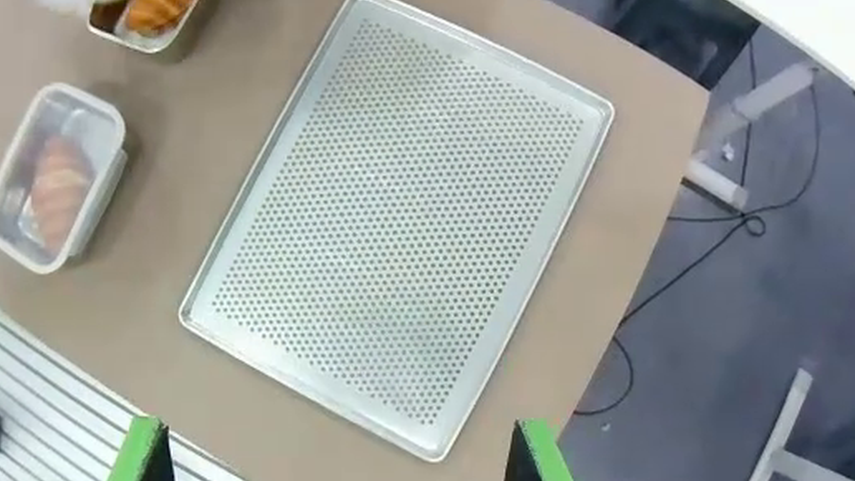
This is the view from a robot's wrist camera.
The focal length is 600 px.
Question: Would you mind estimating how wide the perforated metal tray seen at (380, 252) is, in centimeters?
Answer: 30.8

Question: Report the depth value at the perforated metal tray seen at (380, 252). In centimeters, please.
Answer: 59.8

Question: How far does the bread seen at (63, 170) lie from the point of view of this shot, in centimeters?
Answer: 61.6

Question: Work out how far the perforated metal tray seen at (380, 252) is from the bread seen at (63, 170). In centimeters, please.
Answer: 35.8

